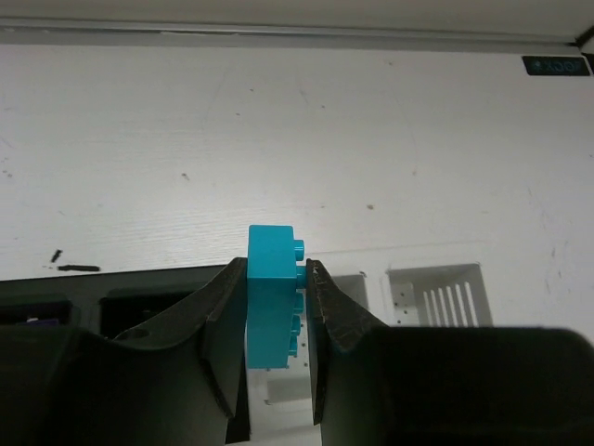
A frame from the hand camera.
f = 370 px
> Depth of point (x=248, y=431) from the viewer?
about 0.215 m
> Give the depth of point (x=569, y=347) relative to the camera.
about 0.033 m
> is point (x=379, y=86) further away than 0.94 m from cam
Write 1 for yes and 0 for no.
0
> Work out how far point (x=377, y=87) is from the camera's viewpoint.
about 0.464 m
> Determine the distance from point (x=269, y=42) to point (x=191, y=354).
about 0.468 m
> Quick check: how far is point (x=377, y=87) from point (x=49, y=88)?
about 0.381 m
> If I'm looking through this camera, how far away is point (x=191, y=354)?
about 0.064 m
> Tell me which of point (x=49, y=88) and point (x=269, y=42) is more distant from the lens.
point (x=269, y=42)
